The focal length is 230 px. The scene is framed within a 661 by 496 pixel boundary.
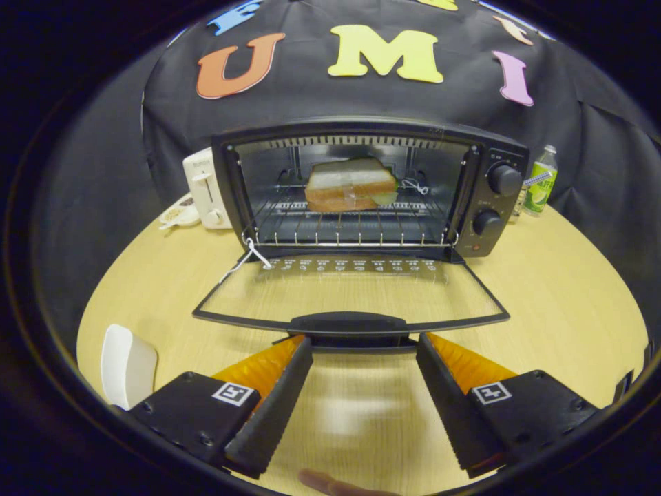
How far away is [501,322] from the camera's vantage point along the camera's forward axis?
0.167 metres

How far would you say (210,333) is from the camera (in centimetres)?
19.4

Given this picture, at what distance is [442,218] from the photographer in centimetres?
23.9

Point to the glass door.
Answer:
(349, 295)

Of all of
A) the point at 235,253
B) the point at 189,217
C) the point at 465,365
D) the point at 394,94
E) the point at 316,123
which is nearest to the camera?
the point at 465,365

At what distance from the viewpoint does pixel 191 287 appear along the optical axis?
0.818ft

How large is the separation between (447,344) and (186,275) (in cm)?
31.5

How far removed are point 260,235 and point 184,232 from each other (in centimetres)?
21.7

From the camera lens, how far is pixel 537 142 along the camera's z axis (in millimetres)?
465

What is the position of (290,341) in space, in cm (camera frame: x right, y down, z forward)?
(-2.8, 6.9, 13.4)

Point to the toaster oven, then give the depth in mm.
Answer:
(370, 189), 235 mm

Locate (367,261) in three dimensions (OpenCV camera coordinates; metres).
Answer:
(0.044, 0.018, 0.268)

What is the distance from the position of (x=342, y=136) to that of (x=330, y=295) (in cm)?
17.5

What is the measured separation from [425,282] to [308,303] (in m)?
0.130

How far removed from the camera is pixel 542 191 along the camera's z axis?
295 mm

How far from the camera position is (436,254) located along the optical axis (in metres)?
0.255

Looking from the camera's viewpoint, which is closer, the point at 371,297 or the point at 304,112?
the point at 371,297

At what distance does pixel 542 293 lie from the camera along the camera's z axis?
0.182 m
